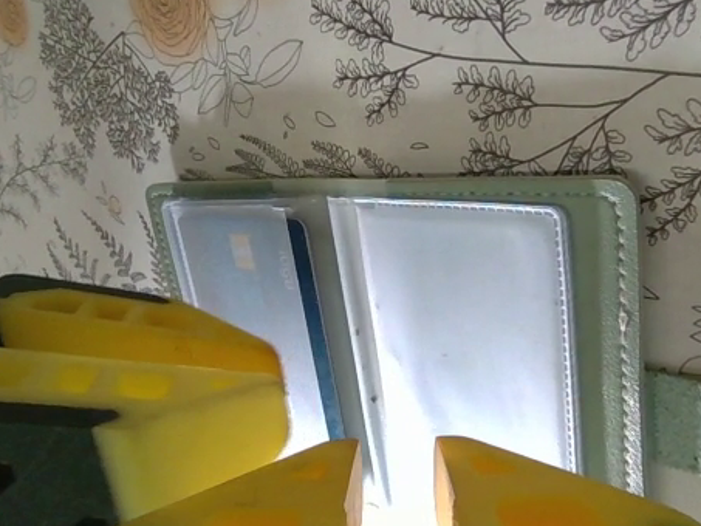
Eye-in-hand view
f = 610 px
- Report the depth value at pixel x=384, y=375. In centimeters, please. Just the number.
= 16.1
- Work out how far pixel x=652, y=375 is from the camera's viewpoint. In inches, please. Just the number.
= 4.7
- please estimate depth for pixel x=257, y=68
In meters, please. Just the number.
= 0.166
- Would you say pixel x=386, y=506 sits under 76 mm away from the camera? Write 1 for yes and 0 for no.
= 0
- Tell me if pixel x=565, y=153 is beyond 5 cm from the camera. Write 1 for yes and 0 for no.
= 1
